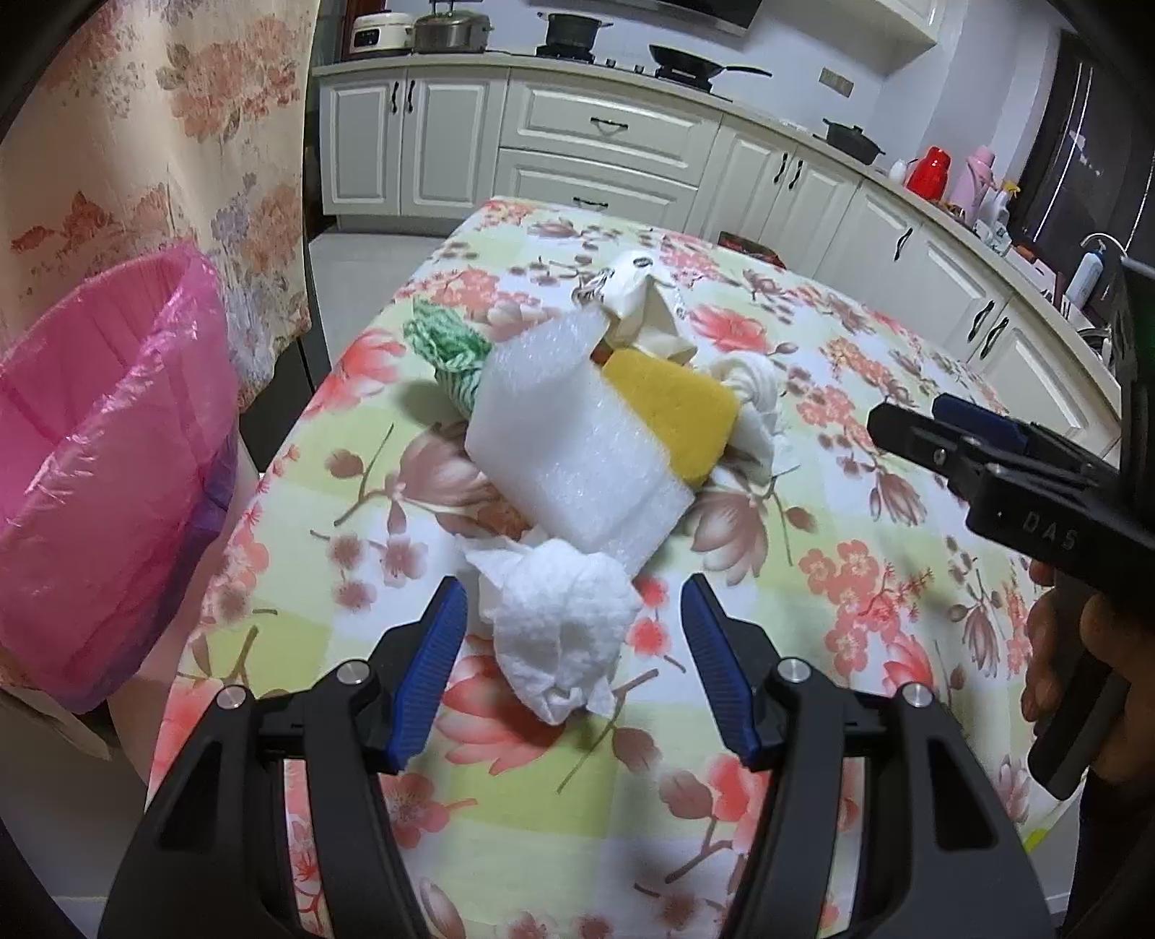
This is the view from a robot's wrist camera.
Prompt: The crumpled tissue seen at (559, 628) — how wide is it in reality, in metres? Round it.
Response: 0.05 metres

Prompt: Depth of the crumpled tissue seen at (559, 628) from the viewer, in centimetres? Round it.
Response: 12 centimetres

